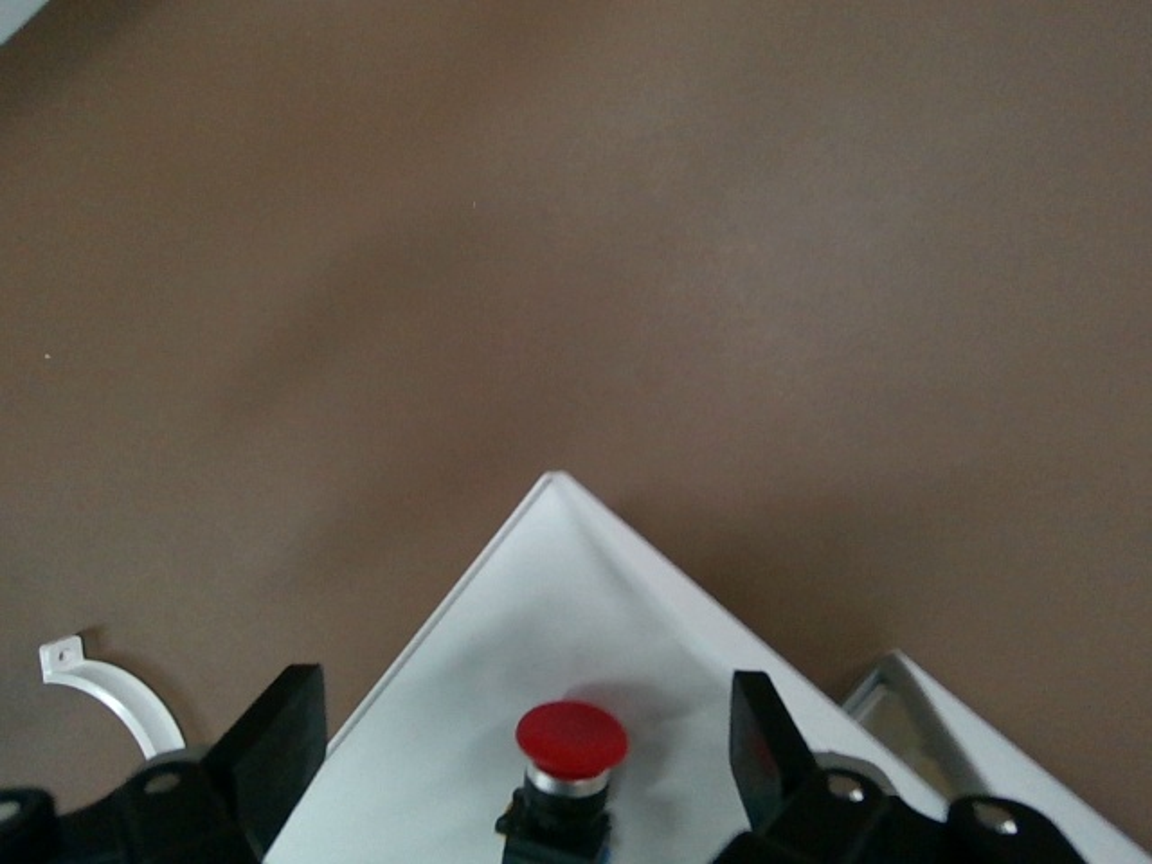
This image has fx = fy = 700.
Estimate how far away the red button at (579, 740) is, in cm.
24.2
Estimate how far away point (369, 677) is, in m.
0.44
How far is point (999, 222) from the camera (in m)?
0.35
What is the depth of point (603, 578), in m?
0.25
